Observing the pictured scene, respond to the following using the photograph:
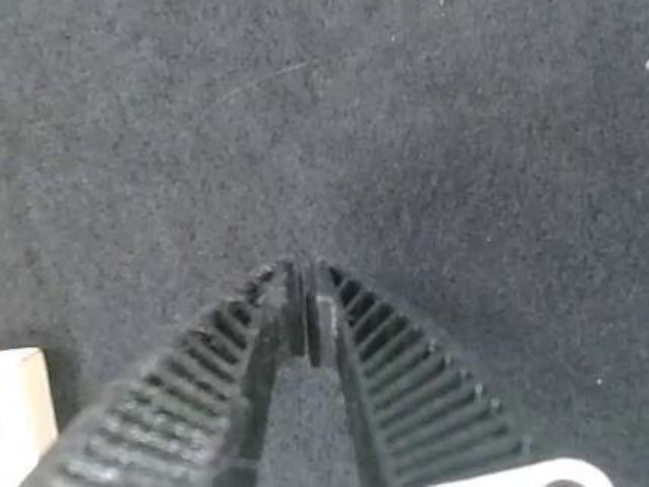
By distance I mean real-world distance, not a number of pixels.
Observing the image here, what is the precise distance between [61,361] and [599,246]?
111 millimetres

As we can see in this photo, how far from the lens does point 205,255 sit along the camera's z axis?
141mm

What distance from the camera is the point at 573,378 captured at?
133 millimetres

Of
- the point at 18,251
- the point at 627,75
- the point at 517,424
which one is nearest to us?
the point at 517,424

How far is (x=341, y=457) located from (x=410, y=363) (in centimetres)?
5.0

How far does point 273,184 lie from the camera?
0.137 metres

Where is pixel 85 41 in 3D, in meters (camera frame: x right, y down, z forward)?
(-0.048, -0.041, 0.139)

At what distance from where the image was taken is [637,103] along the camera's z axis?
0.406ft

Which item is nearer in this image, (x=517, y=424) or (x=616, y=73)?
(x=517, y=424)

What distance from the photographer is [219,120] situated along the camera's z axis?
0.137 metres

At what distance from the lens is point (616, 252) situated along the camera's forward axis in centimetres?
12.8

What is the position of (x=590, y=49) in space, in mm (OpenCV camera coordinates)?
(49, -36, 124)

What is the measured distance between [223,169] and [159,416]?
0.196ft

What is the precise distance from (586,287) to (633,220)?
1.5 cm

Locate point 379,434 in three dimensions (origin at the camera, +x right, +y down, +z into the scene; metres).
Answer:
(0.007, 0.024, 0.090)

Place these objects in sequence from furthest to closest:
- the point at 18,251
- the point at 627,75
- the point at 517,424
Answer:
1. the point at 18,251
2. the point at 627,75
3. the point at 517,424

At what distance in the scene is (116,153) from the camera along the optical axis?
14.1 centimetres

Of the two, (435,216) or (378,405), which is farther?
(435,216)

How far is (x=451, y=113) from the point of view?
13.0 centimetres

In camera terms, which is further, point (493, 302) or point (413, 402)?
point (493, 302)

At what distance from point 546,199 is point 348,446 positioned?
0.206 ft

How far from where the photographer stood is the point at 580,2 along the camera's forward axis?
123 mm

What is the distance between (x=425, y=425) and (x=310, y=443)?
0.058m
